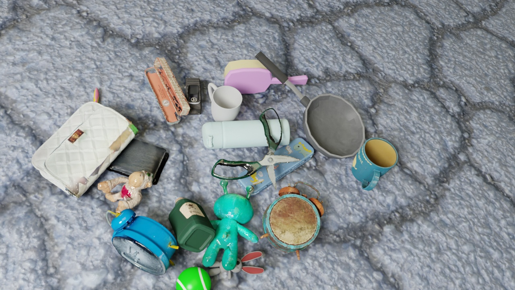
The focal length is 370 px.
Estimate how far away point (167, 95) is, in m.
0.911
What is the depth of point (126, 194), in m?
0.727
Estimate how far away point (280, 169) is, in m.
0.868
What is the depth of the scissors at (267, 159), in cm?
83.4
